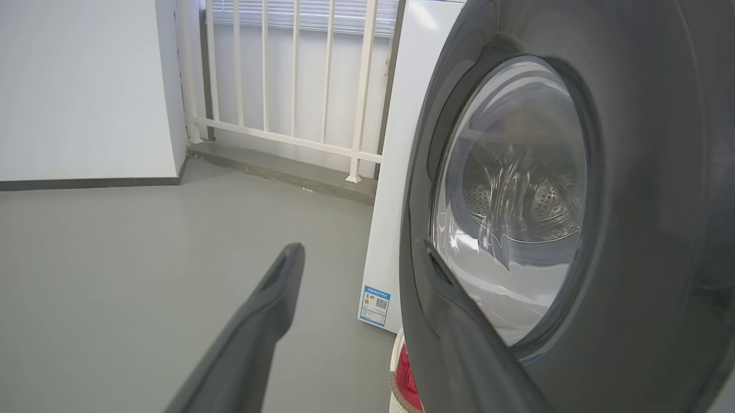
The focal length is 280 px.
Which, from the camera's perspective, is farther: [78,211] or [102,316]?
[78,211]

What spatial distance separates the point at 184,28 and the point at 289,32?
602mm

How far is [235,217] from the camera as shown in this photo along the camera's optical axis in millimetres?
1122

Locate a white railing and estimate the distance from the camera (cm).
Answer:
(296, 86), 128.7 cm

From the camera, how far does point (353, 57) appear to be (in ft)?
3.798

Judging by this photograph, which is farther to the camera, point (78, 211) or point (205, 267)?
point (78, 211)

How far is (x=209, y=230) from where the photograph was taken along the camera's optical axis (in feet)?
3.341

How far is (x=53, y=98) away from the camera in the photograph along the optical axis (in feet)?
3.454

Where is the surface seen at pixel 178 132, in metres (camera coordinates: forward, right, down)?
(1.397, -0.930, -0.331)

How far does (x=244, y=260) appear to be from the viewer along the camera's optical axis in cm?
88.5

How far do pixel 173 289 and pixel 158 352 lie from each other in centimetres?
20.2

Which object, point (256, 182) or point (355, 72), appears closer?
point (355, 72)

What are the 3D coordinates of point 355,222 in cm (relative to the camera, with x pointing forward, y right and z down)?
(118.5, -4.5, 10.1)

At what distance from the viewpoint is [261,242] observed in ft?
3.232

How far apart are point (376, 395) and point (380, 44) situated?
111.3cm

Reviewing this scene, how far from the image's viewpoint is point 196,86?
152.9cm

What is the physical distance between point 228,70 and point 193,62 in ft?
0.683

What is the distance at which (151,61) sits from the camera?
1.111 m

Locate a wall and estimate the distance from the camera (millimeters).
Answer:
[81,86], 1069 millimeters
